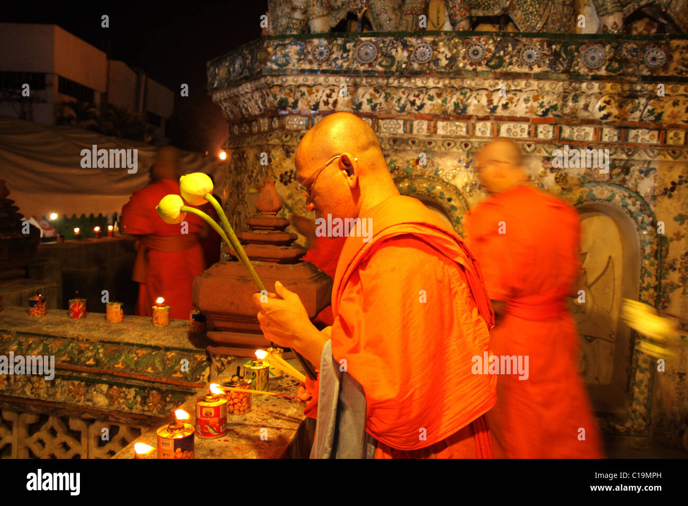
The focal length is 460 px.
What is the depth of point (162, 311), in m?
2.824
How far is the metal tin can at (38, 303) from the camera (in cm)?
290.4
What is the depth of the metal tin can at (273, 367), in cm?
218.0
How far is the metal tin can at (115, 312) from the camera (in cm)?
281.1
